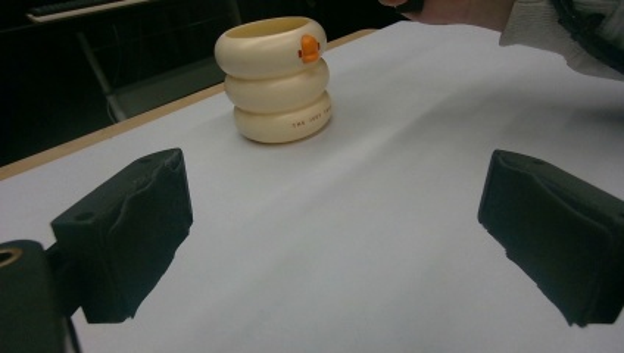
Query: What's the range from the camera to the point at (203,80)?
Result: roughly 71.3 inches
Query: Could you check which is nearer to the camera, the point at (479,49) or the point at (111,68)?
Result: the point at (479,49)
Query: What's the straight distance from the point at (111,68) over to the point at (162,130)?
Result: roughly 57.3 inches
Query: For this image, determine the depth of the point at (224,286).
Result: roughly 7.2 inches
Query: Along the viewing direction, how far away is the point at (103,52)?
Result: roughly 58.0 inches
Query: Would you say the point at (162,130) or the point at (479,264) is farther from the camera?
Result: the point at (162,130)
Query: Kindly provide the distance between the point at (224,286) and the point at (479,49).
Result: roughly 19.6 inches
